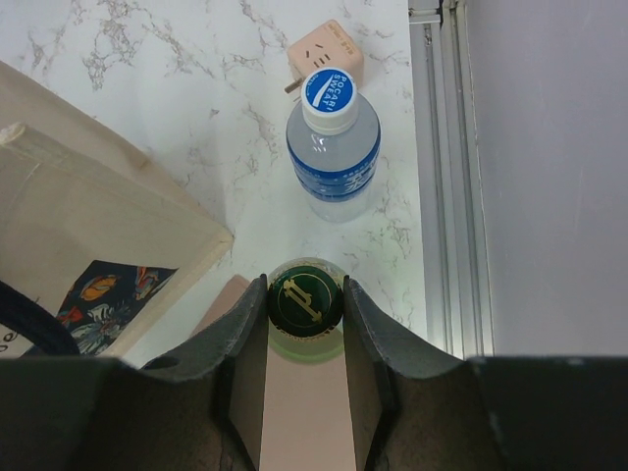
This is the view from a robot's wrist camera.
[INFO] sensor-to-pixel (597, 86) distance (cm): 23.1
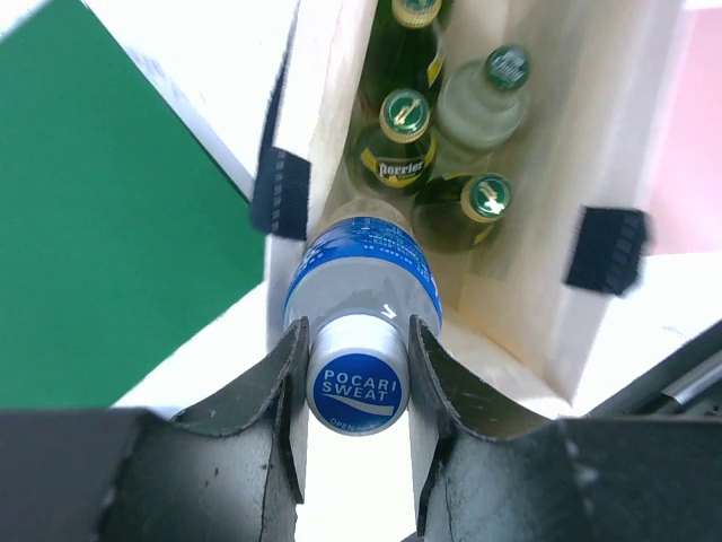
[INFO] sensor-to-pixel (533, 248) distance (cm): 26.4
